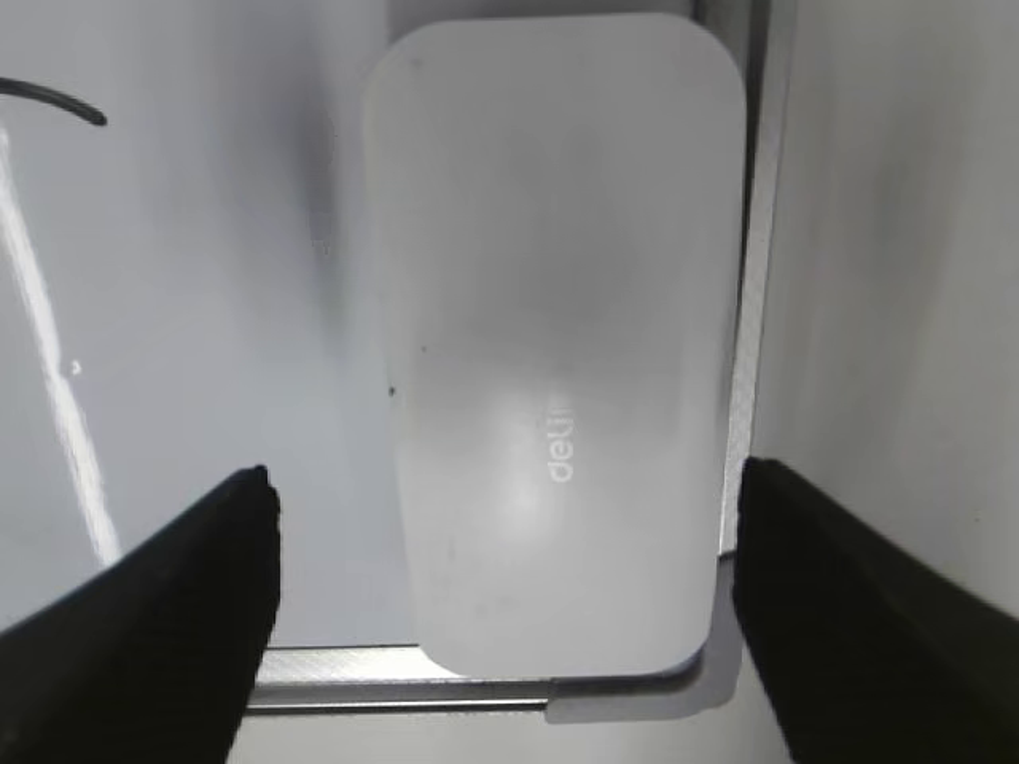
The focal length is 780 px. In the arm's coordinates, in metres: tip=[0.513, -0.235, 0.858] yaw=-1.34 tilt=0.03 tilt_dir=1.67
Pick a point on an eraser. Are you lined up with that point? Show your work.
Eraser: pixel (558, 335)
Where the gripper would land: (506, 444)
Offset right in the image ≈ 0.009 m
Offset up in the image ≈ 0.021 m
Image right, in the arm's axes = (cos(yaw), sin(yaw)) = (cos(-1.34), sin(-1.34)) = (0.229, -0.973)
Image up, in the arm's axes = (-sin(yaw), cos(yaw)) = (0.973, 0.229)
Move = offset right * image right + offset up * image up = 0.009 * (0.229, -0.973) + 0.021 * (0.973, 0.229) = (0.022, -0.004) m
New position = tip + move = (0.513, -0.235) + (0.022, -0.004) = (0.535, -0.239) m
Length of the move = sqrt(0.022^2 + (-0.004)^2) = 0.022 m
Lined up (within 0.02 m)? 0.022 >= 0.02, so no
